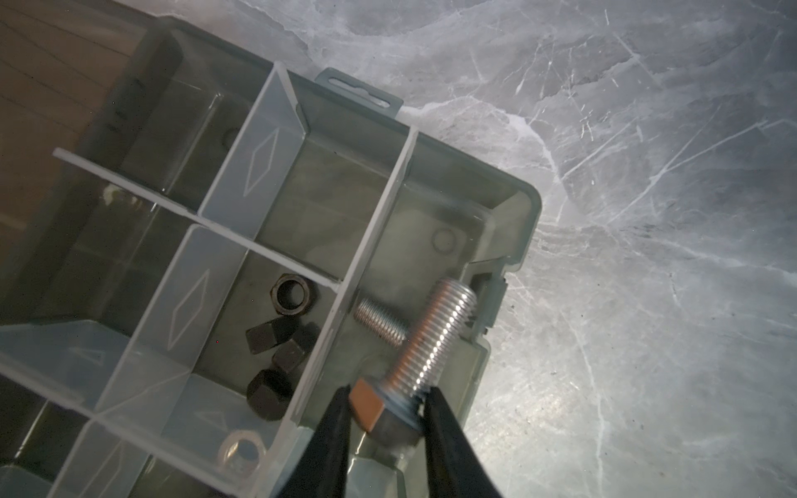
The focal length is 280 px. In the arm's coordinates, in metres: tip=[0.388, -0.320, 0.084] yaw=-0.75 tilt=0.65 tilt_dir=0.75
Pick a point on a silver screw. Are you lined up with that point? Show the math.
Silver screw: pixel (372, 313)
Where the gripper would land if it went straight down: (386, 405)
Offset right in the picture ≈ -0.005 m
Offset up in the picture ≈ 0.026 m
Picture right, in the arm's axes = (cos(yaw), sin(yaw)) = (cos(-0.75), sin(-0.75)) = (0.732, -0.682)
Picture up, in the arm's axes = (-sin(yaw), cos(yaw)) = (0.682, 0.732)
Move = offset right × picture right + offset up × picture up = -0.005 × (0.732, -0.682) + 0.026 × (0.682, 0.732) = (0.014, 0.022) m
Target = tip + move = (0.388, -0.320) + (0.014, 0.022) = (0.402, -0.298) m
Distance to move = √(0.014² + 0.022²) = 0.026 m
Lined up (within 0.02 m)? 0.026 ≥ 0.02, so no
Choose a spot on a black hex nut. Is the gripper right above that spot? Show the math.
Black hex nut: pixel (297, 348)
Where the gripper would land if it went straight down: (386, 405)
Offset right in the picture ≈ -0.041 m
Offset up in the picture ≈ 0.011 m
Picture right, in the arm's axes = (cos(yaw), sin(yaw)) = (cos(-0.75), sin(-0.75)) = (0.732, -0.682)
Picture up, in the arm's axes = (-sin(yaw), cos(yaw)) = (0.682, 0.732)
Move = offset right × picture right + offset up × picture up = -0.041 × (0.732, -0.682) + 0.011 × (0.682, 0.732) = (-0.023, 0.036) m
Target = tip + move = (0.388, -0.320) + (-0.023, 0.036) = (0.365, -0.284) m
Distance to move = √((-0.023)² + 0.036²) = 0.043 m
Lined up (within 0.02 m)? 0.043 ≥ 0.02, so no
